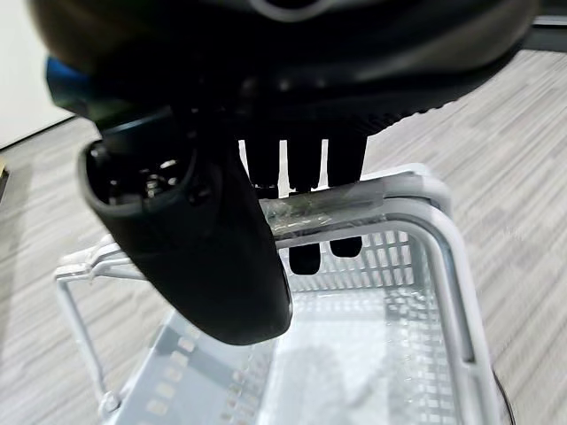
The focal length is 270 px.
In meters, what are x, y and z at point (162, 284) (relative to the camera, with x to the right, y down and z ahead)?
(-0.031, 0.016, 0.069)

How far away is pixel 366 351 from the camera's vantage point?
35.3cm

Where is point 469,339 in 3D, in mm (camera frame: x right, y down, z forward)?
(80, 51, 115)

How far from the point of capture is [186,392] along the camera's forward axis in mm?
294

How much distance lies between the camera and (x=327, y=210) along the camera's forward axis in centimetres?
10.3

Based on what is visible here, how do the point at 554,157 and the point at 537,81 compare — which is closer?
the point at 554,157

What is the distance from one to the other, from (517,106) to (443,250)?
4.651ft

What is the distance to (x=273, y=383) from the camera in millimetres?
362

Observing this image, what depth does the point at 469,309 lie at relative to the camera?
4.43 inches

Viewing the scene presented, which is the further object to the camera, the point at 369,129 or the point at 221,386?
the point at 221,386

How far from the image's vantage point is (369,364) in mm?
344

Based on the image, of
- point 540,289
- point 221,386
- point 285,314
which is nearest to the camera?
point 285,314

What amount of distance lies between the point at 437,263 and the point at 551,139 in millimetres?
1243

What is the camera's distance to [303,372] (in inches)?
13.91

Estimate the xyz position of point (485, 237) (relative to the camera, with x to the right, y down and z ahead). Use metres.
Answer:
(0.600, 0.047, 0.793)

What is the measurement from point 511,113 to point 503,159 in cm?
28.1

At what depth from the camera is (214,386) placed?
12.82 inches

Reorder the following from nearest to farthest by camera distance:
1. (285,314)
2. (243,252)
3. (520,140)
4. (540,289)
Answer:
(243,252) → (285,314) → (540,289) → (520,140)

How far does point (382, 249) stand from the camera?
1.159ft

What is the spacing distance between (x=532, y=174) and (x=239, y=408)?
1.096 metres

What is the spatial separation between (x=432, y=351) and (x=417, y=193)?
306 mm

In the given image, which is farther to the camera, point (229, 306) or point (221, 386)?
point (221, 386)

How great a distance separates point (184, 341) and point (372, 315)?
0.814ft
